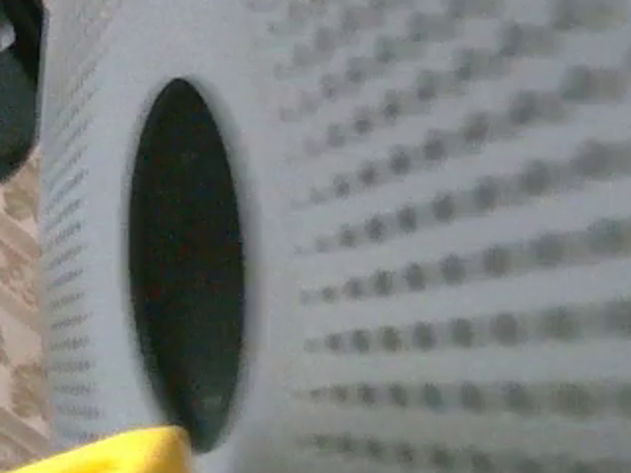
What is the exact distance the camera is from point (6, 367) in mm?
755

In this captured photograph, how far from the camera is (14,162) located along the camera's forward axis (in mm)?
309

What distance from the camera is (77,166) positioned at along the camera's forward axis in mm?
151

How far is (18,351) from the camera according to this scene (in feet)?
2.475

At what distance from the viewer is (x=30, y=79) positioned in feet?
0.962

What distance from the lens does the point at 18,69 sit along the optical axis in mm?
291

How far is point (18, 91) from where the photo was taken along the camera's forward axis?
0.294 m

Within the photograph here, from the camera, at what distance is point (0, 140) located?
30.3cm
